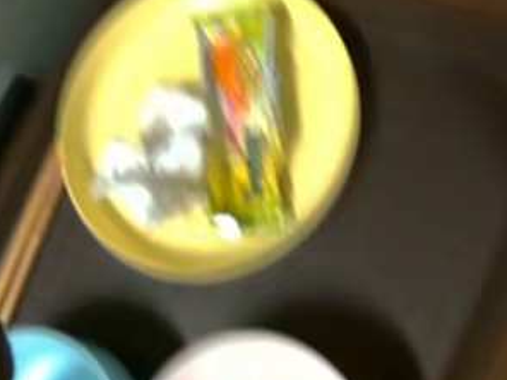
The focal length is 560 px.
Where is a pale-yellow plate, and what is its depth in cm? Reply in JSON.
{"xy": [137, 52], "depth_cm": 36.2}
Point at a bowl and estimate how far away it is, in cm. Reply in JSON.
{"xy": [237, 365], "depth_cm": 29.2}
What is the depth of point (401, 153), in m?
0.304
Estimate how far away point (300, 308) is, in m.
0.303
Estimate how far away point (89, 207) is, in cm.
33.5
